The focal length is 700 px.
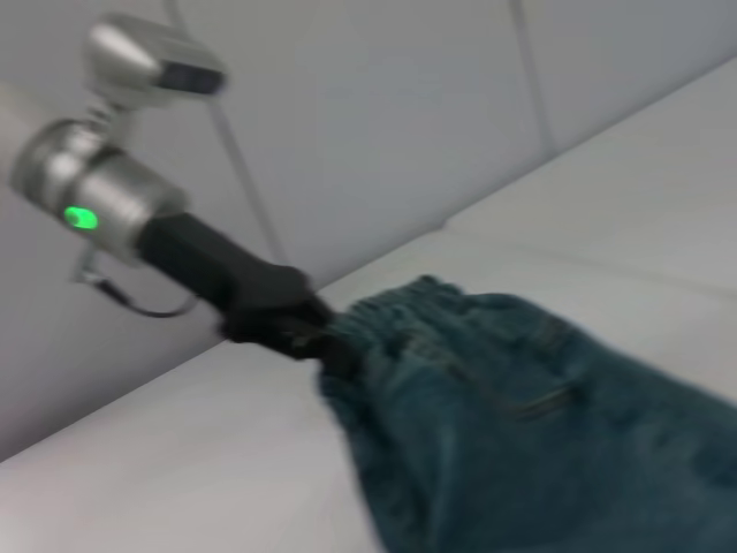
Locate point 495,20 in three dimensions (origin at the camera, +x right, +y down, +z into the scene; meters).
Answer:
(0.138, -0.298, 0.811)

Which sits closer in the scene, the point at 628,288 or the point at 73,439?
the point at 628,288

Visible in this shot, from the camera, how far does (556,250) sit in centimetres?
66.4

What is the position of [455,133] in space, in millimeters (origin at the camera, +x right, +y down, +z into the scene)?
(95, -174, 836)

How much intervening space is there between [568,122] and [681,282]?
0.422m

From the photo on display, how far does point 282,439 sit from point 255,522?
8.9cm

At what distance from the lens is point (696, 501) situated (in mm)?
324

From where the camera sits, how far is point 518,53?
837mm

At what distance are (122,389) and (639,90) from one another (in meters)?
0.743

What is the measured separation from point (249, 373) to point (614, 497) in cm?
41.3

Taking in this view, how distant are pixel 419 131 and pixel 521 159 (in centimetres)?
15.2

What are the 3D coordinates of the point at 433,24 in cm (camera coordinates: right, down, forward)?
(6.4, -28.3, 78.3)

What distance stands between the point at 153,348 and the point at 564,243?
0.448 metres

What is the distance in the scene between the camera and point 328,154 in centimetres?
77.7

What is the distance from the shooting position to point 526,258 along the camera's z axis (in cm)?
67.4

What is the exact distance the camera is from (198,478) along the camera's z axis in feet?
1.764

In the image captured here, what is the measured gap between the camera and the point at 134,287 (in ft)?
2.413

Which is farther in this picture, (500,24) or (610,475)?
(500,24)

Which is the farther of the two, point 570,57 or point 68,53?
point 570,57

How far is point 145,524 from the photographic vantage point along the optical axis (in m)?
0.507

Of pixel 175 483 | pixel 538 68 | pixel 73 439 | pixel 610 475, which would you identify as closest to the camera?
pixel 610 475

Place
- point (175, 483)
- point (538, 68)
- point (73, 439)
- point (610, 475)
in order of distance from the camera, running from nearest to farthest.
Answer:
point (610, 475), point (175, 483), point (73, 439), point (538, 68)

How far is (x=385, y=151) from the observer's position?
805mm
